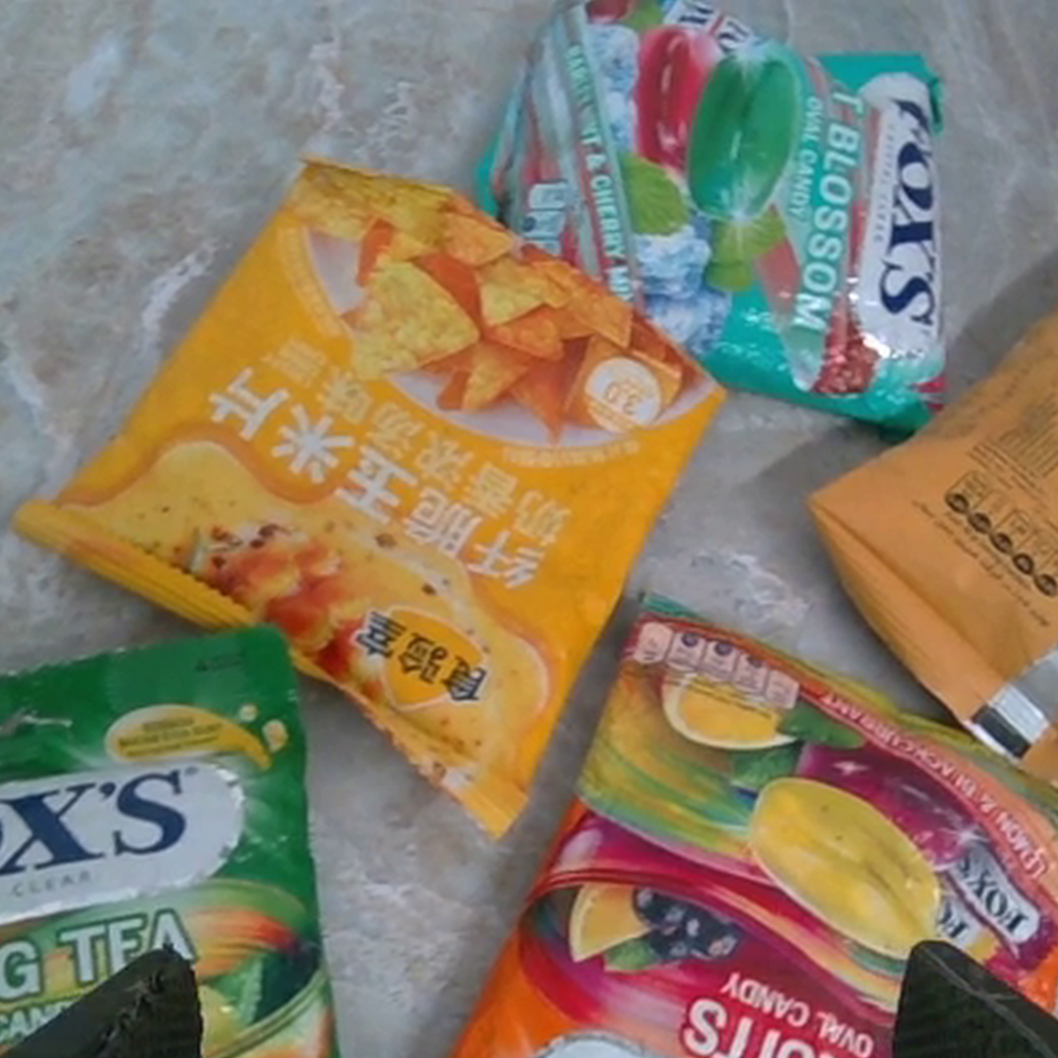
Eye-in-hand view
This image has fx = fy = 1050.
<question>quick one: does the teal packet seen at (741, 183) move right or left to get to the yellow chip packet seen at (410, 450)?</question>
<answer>left</answer>
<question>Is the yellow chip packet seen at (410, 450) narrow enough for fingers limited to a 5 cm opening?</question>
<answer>no</answer>
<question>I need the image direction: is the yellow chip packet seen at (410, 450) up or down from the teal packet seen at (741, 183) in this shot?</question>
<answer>down</answer>
